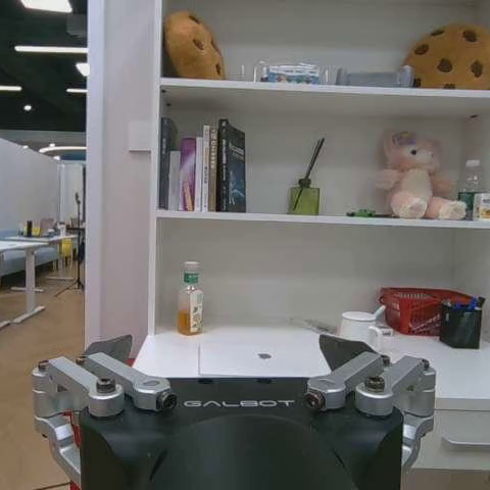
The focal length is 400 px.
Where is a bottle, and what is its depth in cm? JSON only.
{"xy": [191, 296], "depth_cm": 111.3}
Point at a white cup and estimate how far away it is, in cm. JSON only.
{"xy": [359, 327], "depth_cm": 98.5}
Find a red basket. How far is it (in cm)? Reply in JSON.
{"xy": [411, 306], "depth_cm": 115.4}
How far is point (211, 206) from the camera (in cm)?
112.0
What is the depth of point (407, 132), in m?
1.241
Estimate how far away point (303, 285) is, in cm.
134.0
